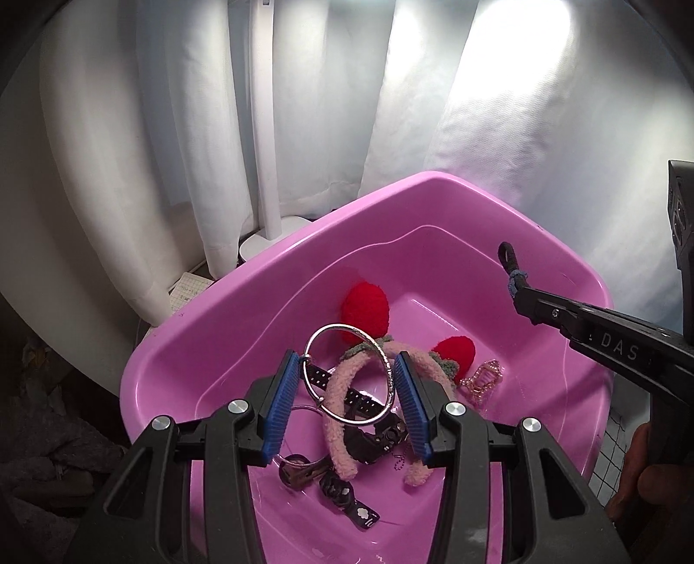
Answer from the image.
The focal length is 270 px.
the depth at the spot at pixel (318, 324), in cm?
Roughly 25.1 centimetres.
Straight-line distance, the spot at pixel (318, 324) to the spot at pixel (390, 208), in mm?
Roughly 128 millimetres in a straight line.
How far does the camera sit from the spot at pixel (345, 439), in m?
That's 0.217 metres.
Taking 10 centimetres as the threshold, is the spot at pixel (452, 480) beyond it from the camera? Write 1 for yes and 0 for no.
0
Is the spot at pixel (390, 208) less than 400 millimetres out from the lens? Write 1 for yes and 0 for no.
1
